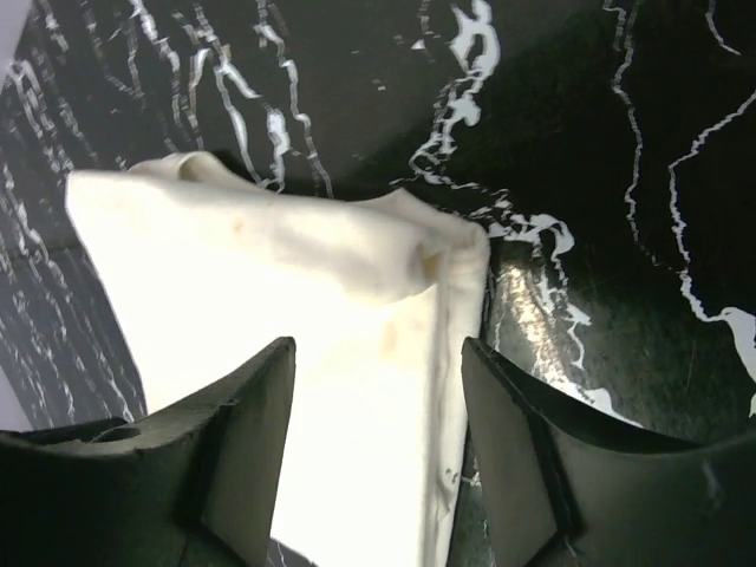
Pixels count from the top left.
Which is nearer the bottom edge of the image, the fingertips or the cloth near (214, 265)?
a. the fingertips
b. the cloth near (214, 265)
a. the fingertips

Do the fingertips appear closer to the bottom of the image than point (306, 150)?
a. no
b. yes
b. yes

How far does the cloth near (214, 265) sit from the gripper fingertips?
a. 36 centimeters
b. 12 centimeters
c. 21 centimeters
b. 12 centimeters

